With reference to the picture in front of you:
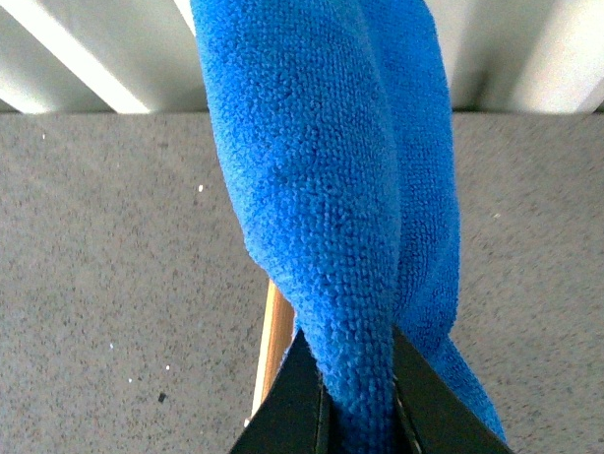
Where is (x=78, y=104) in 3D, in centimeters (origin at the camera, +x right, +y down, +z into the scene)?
(-27.4, -15.0, 48.0)

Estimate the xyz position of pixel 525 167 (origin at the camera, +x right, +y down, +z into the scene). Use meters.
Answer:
(0.195, -0.051, 0.339)

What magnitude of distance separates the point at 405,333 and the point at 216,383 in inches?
9.82

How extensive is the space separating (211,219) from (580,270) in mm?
315

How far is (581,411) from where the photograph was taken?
10.42 inches

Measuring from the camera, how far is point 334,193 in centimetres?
7.6

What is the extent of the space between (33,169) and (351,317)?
0.507 metres

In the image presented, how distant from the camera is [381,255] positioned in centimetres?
7.5

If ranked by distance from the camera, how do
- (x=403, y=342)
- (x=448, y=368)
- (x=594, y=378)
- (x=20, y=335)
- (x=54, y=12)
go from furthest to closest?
(x=20, y=335) > (x=54, y=12) > (x=594, y=378) > (x=448, y=368) > (x=403, y=342)

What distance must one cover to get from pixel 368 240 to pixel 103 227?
1.289 ft

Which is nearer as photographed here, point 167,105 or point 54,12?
point 54,12

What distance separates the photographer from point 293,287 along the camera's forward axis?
7.3 centimetres

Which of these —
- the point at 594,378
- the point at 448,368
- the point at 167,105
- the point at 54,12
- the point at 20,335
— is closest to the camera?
the point at 448,368

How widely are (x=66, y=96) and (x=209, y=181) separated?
0.236 m

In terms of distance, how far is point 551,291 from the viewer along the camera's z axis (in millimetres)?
297

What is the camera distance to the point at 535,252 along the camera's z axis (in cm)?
31.0

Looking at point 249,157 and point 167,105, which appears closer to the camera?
point 249,157

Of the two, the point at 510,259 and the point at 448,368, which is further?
the point at 510,259

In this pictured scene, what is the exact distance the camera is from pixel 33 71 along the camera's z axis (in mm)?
437

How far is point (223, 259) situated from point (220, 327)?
2.41 inches

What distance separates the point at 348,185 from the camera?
0.257ft

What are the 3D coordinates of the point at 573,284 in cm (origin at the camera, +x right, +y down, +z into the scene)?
(20.7, 4.4, 29.6)

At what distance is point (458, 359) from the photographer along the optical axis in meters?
0.118
